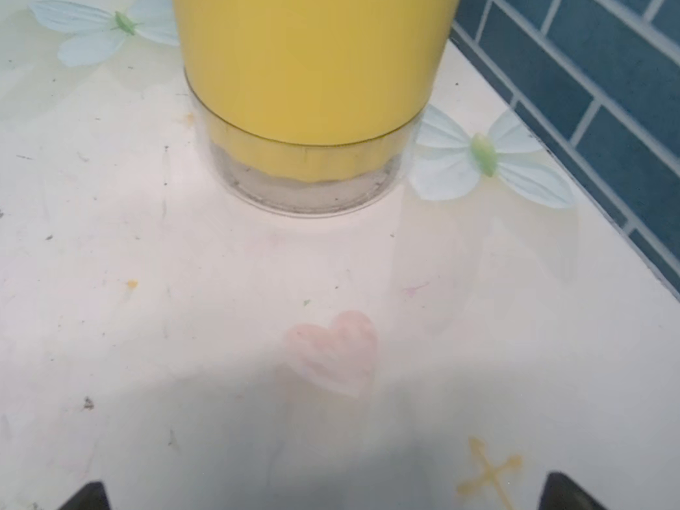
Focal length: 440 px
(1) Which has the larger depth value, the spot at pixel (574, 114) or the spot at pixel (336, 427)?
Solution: the spot at pixel (574, 114)
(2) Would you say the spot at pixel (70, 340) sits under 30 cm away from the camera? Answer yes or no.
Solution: yes
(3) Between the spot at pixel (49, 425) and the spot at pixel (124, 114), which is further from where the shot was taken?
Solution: the spot at pixel (124, 114)
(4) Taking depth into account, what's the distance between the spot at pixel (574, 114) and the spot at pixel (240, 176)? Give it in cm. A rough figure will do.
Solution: ~23 cm
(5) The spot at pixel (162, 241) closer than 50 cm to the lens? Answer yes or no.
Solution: yes
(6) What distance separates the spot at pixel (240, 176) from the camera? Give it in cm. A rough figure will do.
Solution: ~20 cm
